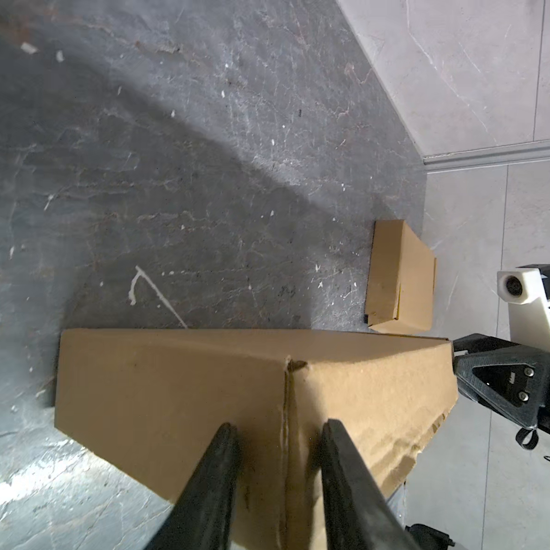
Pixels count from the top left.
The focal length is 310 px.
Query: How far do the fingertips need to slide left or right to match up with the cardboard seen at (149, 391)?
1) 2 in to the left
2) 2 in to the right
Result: 1)
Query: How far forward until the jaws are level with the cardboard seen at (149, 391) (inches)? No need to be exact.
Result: 1 in
